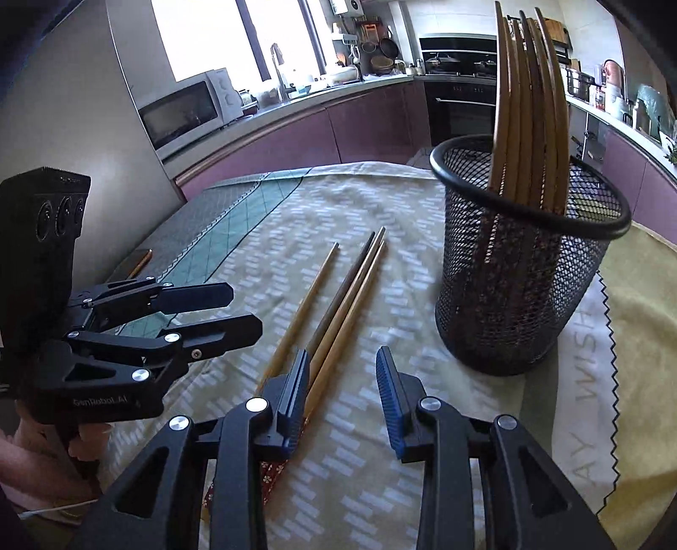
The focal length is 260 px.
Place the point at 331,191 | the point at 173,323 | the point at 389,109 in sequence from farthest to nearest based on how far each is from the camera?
the point at 389,109 → the point at 331,191 → the point at 173,323

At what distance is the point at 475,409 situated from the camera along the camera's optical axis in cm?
10.6

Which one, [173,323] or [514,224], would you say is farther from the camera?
[173,323]

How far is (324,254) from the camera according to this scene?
8.51 inches

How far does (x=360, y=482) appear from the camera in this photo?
0.098m

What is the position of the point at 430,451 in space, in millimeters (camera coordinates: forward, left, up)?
(63, -27, -46)

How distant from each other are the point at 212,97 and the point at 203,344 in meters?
0.970

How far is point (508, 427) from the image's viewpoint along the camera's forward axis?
0.060 metres

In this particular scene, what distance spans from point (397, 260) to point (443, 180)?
0.376 ft

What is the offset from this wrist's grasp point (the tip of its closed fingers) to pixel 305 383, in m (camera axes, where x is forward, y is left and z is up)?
(-0.030, 0.015, 0.000)

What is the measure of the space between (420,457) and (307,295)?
137 mm

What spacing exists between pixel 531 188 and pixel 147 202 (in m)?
0.590

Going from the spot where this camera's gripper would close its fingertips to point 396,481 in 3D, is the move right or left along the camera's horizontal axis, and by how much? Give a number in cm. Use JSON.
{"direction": "right", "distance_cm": 2.5}

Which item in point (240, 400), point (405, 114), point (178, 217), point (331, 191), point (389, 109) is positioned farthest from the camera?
point (405, 114)

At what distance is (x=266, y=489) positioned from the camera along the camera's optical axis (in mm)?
101

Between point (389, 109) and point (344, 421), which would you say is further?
point (389, 109)

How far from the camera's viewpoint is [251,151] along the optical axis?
0.674 metres

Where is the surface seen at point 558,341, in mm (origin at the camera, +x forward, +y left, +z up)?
(114, -132, -29)

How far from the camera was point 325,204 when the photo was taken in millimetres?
275

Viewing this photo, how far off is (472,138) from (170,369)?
0.174m

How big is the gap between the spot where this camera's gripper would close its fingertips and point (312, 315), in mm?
54

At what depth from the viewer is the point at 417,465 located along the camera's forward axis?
98 mm

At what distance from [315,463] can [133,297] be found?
146 millimetres

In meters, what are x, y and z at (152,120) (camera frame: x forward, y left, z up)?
(0.514, 0.586, 0.539)

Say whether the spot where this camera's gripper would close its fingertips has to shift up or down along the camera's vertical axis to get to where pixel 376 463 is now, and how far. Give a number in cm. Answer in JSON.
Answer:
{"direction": "down", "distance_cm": 4.4}

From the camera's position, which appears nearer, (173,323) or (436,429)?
(436,429)

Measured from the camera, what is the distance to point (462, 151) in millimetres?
101
